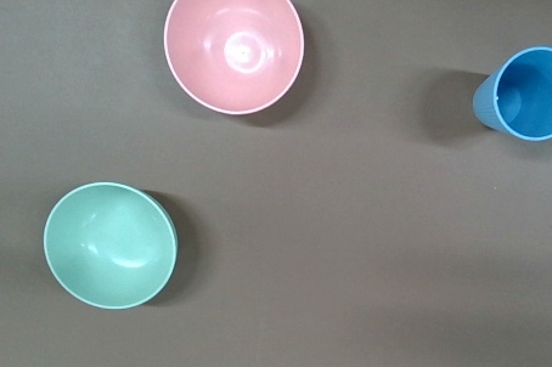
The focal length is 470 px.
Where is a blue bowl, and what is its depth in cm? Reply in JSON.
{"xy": [108, 236], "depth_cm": 53.1}
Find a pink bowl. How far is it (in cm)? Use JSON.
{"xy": [234, 29], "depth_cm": 49.2}
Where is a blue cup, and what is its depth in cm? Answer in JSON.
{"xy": [530, 100], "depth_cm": 50.5}
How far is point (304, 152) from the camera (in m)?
0.529
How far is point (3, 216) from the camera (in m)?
0.530
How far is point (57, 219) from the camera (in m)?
0.487
